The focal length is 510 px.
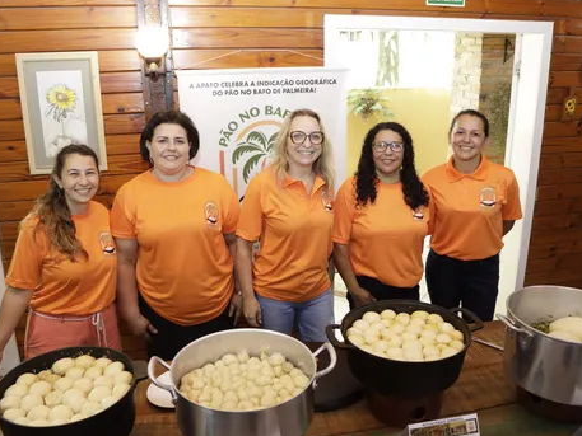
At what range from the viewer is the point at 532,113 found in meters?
3.81

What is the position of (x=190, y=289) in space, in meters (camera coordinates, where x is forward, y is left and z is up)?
(2.31, 0.46, -0.33)

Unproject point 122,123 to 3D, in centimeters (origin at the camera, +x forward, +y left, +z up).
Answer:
(307, 102, 57)

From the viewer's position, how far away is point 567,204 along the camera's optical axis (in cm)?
412

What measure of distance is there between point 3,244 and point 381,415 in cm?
267

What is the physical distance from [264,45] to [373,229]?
147 cm

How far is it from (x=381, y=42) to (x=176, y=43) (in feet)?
8.45

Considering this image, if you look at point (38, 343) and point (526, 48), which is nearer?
point (38, 343)

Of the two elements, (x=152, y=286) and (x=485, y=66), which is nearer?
(x=152, y=286)

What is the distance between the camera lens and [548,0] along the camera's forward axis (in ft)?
11.8

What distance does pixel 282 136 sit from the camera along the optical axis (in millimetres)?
2491

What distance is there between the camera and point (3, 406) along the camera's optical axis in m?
1.10

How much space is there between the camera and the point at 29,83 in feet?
9.49

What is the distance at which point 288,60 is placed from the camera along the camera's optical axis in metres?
3.21

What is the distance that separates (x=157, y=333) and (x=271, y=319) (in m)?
0.55

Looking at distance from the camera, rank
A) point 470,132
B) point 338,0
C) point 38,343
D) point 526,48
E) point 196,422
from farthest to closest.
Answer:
point 526,48 > point 338,0 > point 470,132 > point 38,343 > point 196,422

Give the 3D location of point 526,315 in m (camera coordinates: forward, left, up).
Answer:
(1.52, -0.69, -0.29)

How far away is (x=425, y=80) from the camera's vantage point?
510cm

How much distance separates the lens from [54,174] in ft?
7.05

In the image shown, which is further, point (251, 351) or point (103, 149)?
point (103, 149)

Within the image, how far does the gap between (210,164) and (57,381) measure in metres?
2.01

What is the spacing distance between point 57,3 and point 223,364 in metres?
2.50

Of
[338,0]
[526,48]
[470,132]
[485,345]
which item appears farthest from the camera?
[526,48]
